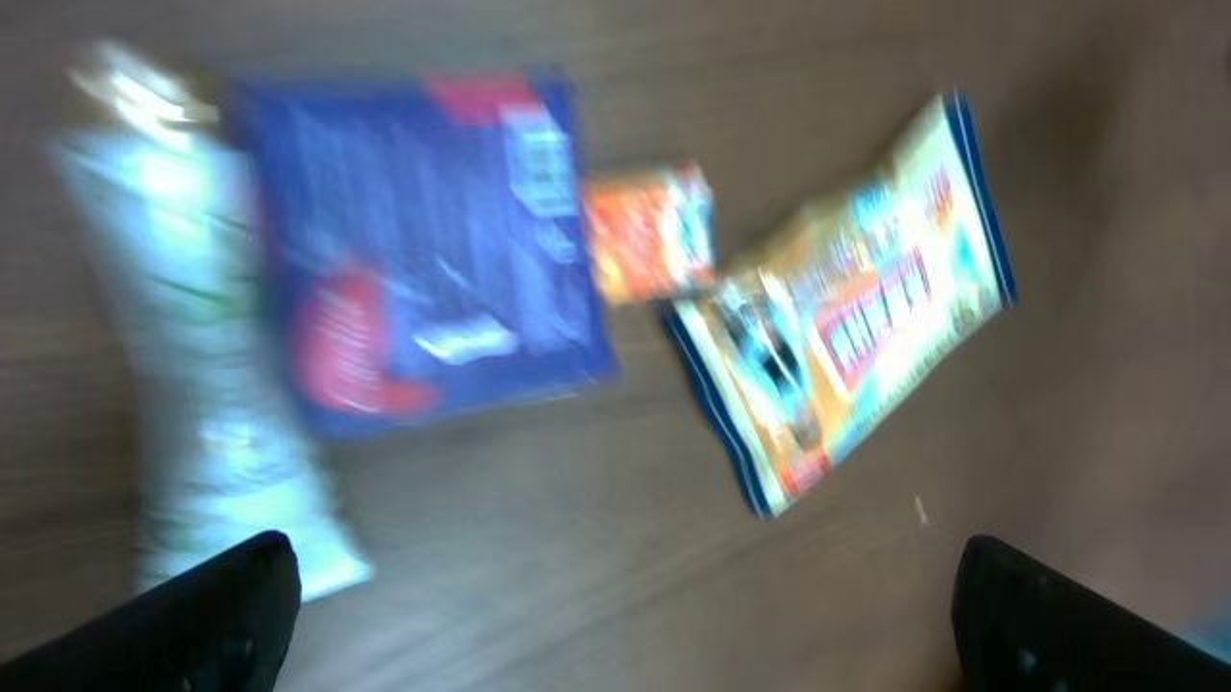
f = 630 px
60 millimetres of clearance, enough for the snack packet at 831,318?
no
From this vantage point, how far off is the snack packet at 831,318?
about 339 millimetres
